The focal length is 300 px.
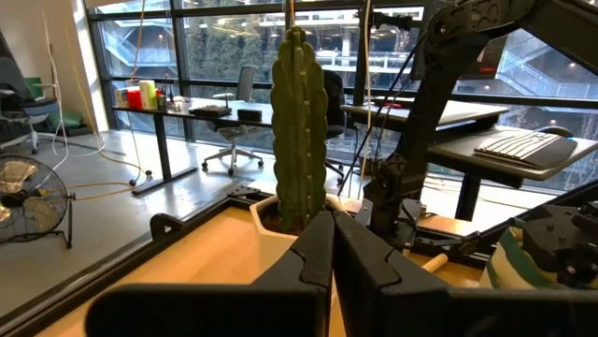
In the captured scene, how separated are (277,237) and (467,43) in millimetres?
360

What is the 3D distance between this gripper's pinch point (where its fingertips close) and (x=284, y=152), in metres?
0.28

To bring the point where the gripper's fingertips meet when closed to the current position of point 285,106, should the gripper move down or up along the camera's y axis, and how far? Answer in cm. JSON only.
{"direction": "up", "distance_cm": 9.6}

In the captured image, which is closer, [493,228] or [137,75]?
[493,228]

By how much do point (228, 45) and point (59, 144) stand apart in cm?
286.0

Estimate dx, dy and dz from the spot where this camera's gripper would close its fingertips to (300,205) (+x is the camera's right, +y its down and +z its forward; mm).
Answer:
(-12, 26, 292)

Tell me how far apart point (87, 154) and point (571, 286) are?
467.4 cm

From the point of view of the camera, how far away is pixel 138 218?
7.878ft

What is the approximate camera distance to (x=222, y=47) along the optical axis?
3560mm

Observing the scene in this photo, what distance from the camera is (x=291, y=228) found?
41.2cm

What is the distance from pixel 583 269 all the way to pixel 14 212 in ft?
8.78

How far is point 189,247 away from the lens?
1.880 feet

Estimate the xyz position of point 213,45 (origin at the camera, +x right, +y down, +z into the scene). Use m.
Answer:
(-1.054, -1.503, 3.594)

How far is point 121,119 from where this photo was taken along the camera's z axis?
15.050ft

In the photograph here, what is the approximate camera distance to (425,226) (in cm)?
65.4

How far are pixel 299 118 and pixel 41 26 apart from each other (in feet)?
17.43

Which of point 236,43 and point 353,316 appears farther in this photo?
point 236,43

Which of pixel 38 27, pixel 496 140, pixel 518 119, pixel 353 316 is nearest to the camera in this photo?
pixel 353 316

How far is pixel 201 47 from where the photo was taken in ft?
12.04

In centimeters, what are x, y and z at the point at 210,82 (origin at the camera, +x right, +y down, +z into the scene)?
(-112.4, -109.2, 372.1)

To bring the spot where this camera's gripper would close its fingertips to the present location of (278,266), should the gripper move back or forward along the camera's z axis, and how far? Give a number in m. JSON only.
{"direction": "back", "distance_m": 0.044}

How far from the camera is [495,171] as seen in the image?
2.826 feet

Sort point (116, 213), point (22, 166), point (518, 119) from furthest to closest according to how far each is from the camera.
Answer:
point (518, 119) > point (116, 213) > point (22, 166)

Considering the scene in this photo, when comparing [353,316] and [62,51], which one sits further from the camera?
[62,51]

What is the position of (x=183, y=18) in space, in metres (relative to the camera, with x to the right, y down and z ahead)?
(-1.434, -1.857, 3.640)

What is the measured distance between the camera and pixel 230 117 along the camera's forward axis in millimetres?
2208

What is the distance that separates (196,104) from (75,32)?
2865 mm
